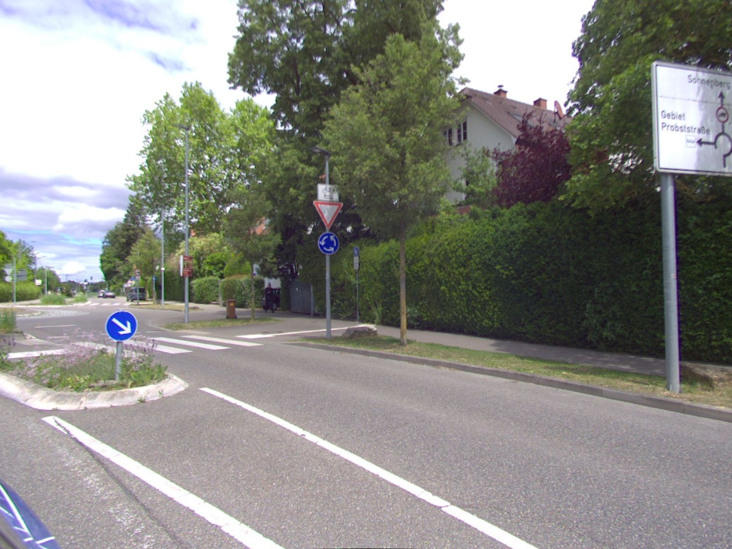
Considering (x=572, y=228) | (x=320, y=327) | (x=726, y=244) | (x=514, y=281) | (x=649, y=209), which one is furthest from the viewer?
(x=320, y=327)

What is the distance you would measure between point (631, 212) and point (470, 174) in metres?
7.40

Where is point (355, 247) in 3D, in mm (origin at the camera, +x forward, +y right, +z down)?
(19839, -462, -1129)

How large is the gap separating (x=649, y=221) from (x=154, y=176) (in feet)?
156

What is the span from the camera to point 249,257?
2026 centimetres

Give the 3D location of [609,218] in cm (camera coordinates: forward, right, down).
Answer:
(1060, 568, -126)

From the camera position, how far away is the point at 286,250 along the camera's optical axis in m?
25.3

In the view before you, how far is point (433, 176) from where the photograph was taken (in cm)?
920

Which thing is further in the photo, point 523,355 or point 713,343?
point 523,355

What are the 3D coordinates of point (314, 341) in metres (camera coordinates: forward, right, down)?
(12.06, -1.36, 1.73)

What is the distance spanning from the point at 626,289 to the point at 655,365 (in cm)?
196

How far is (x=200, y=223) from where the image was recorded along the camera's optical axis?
46.7 metres

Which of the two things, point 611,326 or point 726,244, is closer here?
point 726,244

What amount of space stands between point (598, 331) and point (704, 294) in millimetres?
2289

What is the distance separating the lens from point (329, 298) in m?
21.9

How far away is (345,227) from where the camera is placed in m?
21.7

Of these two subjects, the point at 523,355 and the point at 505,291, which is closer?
the point at 523,355

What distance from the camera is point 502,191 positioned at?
586 inches

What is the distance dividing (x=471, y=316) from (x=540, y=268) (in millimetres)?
2787

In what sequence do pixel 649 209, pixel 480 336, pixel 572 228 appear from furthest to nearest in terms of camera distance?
pixel 480 336 → pixel 572 228 → pixel 649 209

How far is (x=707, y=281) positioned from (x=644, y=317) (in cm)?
140

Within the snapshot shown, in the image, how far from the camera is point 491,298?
13.3 metres

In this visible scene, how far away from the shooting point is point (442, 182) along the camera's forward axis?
10.5 m
